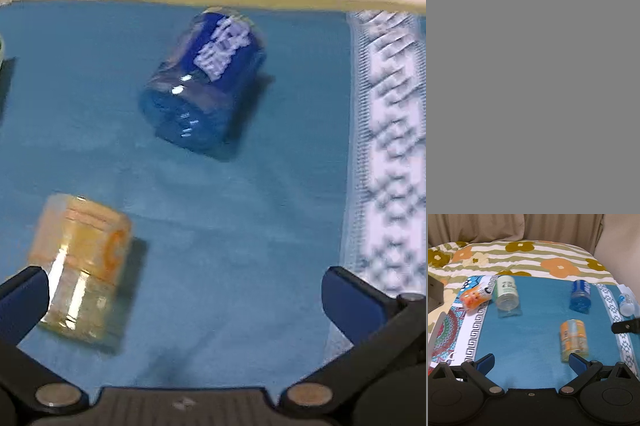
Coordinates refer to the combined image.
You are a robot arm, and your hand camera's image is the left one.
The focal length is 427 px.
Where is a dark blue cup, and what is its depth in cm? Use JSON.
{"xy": [205, 81], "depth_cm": 28.4}
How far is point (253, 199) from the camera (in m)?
0.31
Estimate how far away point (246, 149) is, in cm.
32.4
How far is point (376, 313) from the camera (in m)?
0.10
